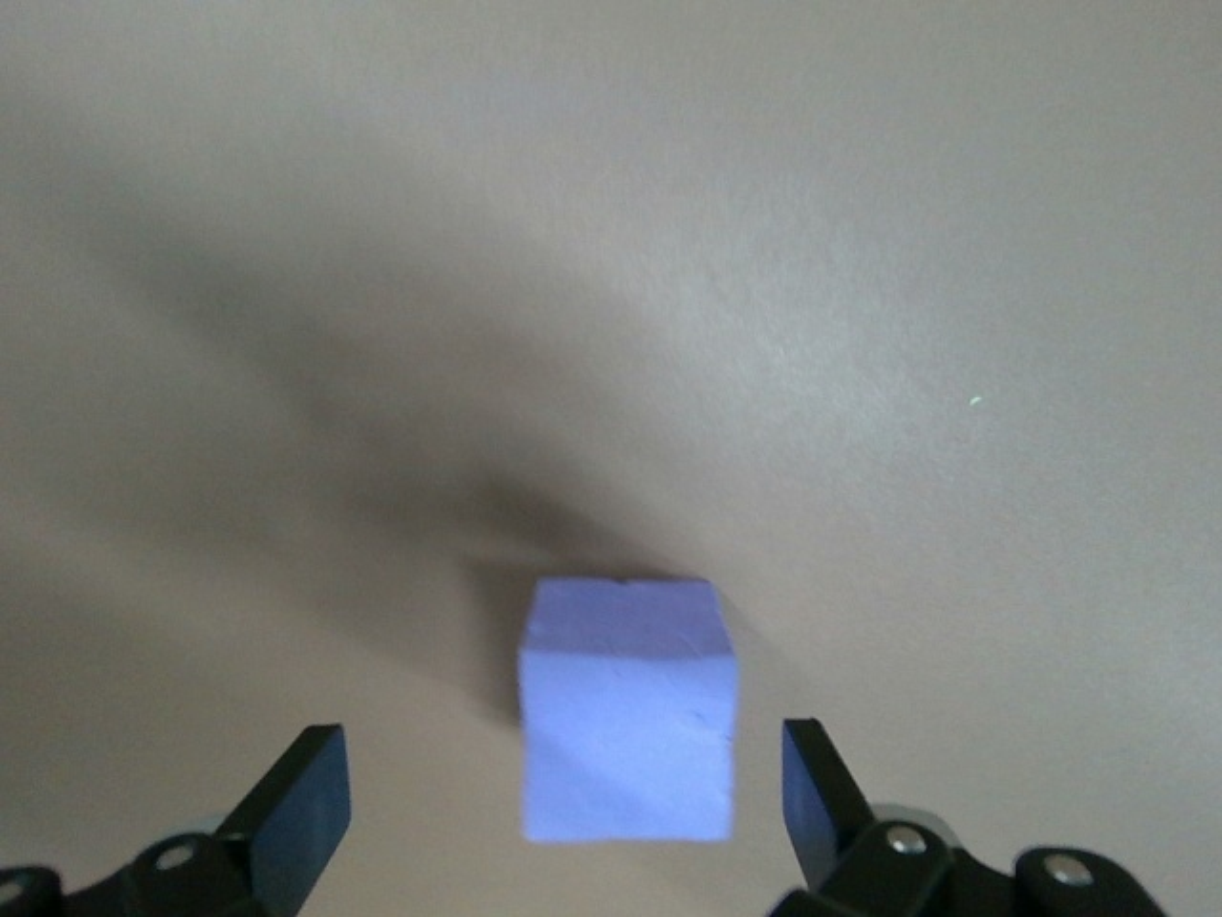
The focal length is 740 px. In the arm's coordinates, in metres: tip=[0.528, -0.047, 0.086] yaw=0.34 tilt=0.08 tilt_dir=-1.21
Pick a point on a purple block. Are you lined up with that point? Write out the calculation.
Purple block: at (625, 663)
Going straight down, the gripper lands at: (574, 656)
Error right in the picture ~ 0.014 m
Error up in the picture ~ -0.002 m
Picture right, in the arm's axes = (cos(yaw), sin(yaw)) = (cos(0.34), sin(0.34)) = (0.943, 0.333)
Picture up, in the arm's axes = (-sin(yaw), cos(yaw)) = (-0.333, 0.943)
Move = error right * picture right + error up * picture up = 0.014 * (0.943, 0.333) + (-0.002) * (-0.333, 0.943) = (0.014, 0.003) m
Target = tip + move = (0.528, -0.047) + (0.014, 0.003) = (0.542, -0.044) m
Distance to move = sqrt(0.014**2 + 0.003**2) = 0.014 m
Lined up (within 0.02 m)? 0.014 < 0.02, so yes
